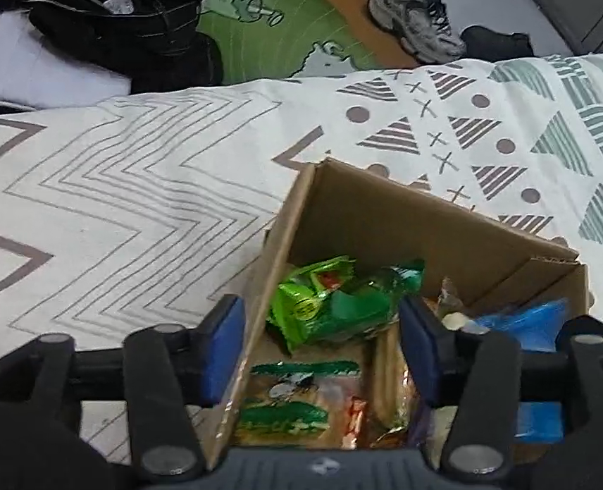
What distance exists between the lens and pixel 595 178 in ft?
1.349

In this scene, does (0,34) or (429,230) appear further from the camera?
(0,34)

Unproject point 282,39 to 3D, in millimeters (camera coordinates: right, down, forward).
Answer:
(-41, -409, 994)

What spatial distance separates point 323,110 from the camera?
1.162 feet

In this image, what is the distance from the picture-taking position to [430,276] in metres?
0.280

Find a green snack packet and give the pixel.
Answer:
(328,299)

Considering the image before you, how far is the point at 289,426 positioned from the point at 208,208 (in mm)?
136

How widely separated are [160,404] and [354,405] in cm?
18.9

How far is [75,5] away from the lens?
25.63 inches

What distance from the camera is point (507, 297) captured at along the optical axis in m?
0.277

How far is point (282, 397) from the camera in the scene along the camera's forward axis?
24.2 cm

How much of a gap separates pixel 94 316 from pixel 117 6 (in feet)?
1.939

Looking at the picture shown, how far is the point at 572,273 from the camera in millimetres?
245

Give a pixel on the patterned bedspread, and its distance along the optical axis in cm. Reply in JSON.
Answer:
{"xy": [132, 162], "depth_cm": 29.6}

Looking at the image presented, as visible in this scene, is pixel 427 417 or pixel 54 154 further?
pixel 54 154

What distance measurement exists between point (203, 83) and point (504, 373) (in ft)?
2.778

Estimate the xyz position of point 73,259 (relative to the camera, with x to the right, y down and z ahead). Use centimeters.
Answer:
(-12.3, 1.0, 26.6)

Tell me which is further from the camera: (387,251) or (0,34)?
(0,34)

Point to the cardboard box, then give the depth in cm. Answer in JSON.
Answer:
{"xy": [402, 225], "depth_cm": 25.3}

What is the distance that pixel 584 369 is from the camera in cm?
8.2
